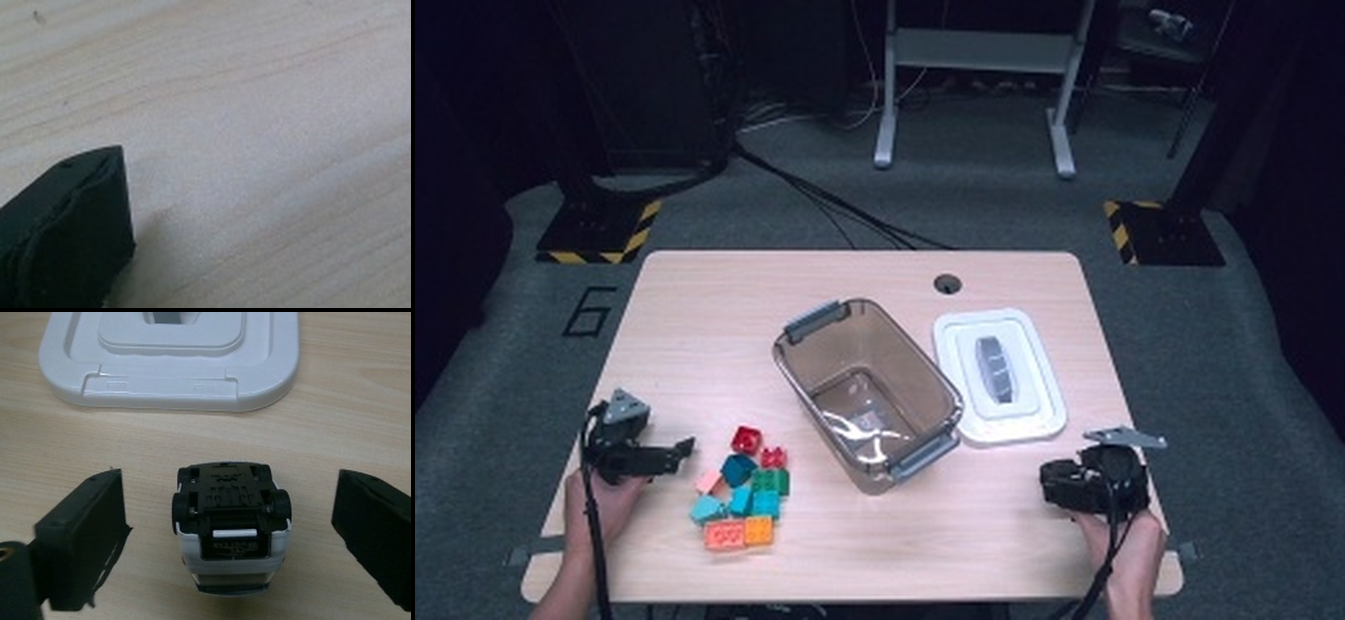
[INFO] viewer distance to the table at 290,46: 12.2 centimeters
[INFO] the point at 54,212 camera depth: 7.4 centimeters
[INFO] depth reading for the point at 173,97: 12.1 centimeters
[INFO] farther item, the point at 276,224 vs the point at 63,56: the point at 63,56
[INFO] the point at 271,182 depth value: 10.7 centimeters
